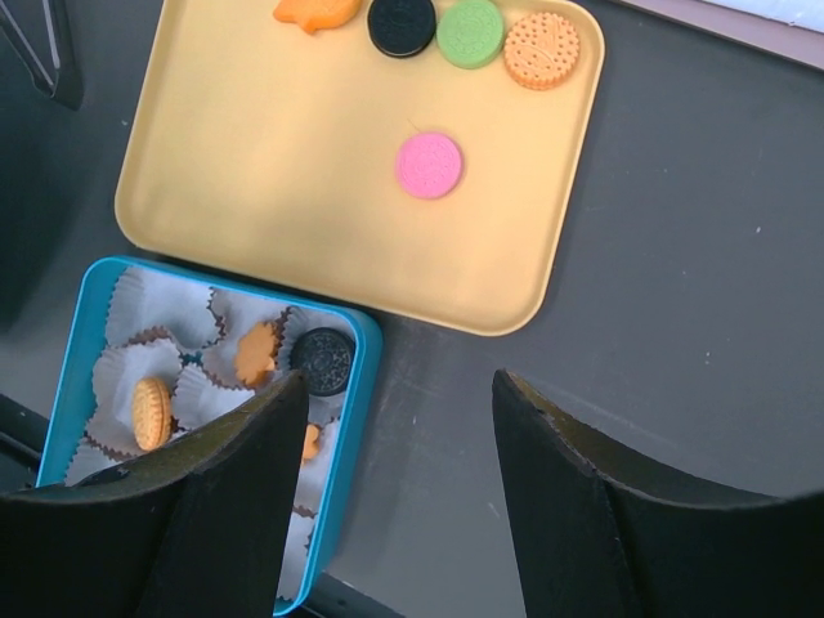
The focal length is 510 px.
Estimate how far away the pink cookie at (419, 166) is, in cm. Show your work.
Real span ≈ 4.4 cm
Edge pixels: (395, 166), (461, 166)
Span in pixels = 461 − 395 = 66 px
Distance = focal length × real span / span in pixels = 510 × 4.4 / 66 = 34.0 cm
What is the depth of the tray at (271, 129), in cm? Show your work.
Real span ≈ 31.2 cm
Edge pixels: (146, 72), (572, 180)
Span in pixels = √((572 − 146)² + (180 − 72)²) = 439 px
Distance = focal length × real span / span in pixels = 510 × 31.2 / 439 = 36.2 cm
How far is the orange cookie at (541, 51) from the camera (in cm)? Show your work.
Real span ≈ 4.7 cm
Edge pixels: (504, 51), (578, 51)
Span in pixels = 578 − 504 = 74 px
Distance = focal length × real span / span in pixels = 510 × 4.7 / 74 = 32.4 cm
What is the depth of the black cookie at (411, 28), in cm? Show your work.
Real span ≈ 4.5 cm
Edge pixels: (368, 28), (435, 28)
Span in pixels = 435 − 368 = 67 px
Distance = focal length × real span / span in pixels = 510 × 4.5 / 67 = 34.3 cm
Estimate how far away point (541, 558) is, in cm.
9.7
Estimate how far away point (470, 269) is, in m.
0.335
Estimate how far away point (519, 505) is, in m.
0.114
